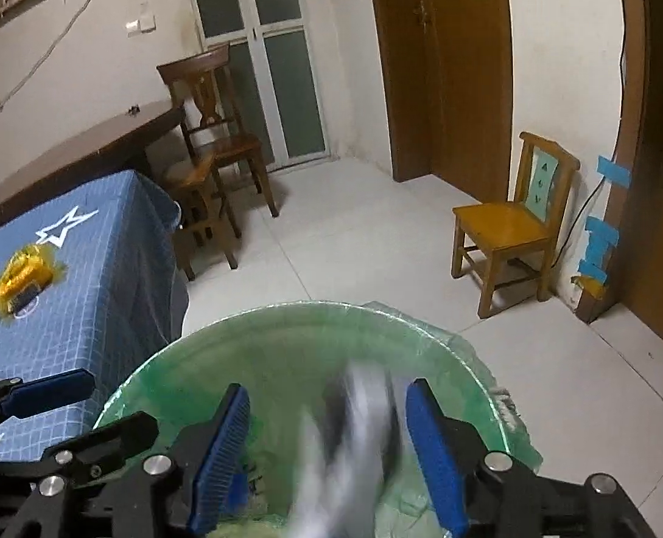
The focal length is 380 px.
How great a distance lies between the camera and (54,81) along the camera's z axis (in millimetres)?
1520

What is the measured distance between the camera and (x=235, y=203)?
2.13 m

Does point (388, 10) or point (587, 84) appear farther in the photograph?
point (388, 10)

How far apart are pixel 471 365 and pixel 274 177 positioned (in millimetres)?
2316

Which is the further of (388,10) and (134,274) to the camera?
(388,10)

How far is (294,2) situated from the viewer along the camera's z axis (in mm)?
1874

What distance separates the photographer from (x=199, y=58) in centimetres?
168.1

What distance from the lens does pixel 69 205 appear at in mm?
551

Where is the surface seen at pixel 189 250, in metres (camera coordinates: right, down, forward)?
(-0.708, -0.103, 1.782)

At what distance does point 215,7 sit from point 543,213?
2.04 metres

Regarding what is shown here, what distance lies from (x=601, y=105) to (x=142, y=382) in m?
1.11

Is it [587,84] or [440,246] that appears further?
[440,246]

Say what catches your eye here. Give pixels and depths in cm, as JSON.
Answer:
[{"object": "blue checked tablecloth", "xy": [94, 289], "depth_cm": 31.0}, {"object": "wooden table", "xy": [81, 156], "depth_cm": 94.2}, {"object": "yellow wrapper", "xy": [24, 275], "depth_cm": 31.2}, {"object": "green liner", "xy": [277, 350], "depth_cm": 25.9}, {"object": "small wooden chair", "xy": [515, 222], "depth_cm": 106.4}]

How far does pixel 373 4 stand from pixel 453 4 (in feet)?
1.41

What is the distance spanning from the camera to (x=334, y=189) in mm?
2078

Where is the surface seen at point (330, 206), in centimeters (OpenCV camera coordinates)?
(-0.3, -31.8, 190.2)

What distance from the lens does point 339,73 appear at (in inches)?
85.63

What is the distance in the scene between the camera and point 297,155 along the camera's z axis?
2.47 meters
